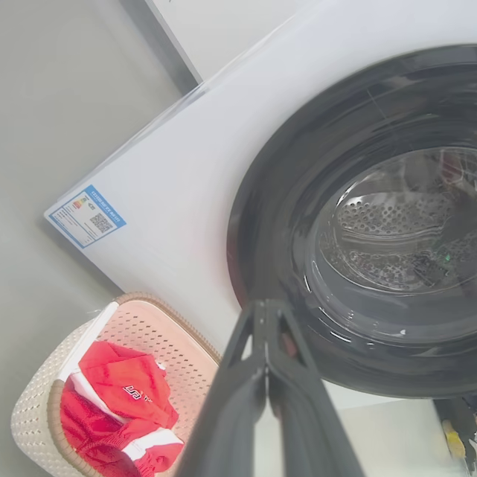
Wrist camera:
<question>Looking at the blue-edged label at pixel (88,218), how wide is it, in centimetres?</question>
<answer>6.4 centimetres.</answer>
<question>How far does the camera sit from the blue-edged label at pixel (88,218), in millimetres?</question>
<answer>518 millimetres.</answer>
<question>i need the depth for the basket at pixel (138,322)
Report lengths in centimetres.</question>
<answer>54.2 centimetres.</answer>
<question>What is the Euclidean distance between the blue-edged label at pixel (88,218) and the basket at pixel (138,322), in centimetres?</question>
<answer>16.7 centimetres.</answer>
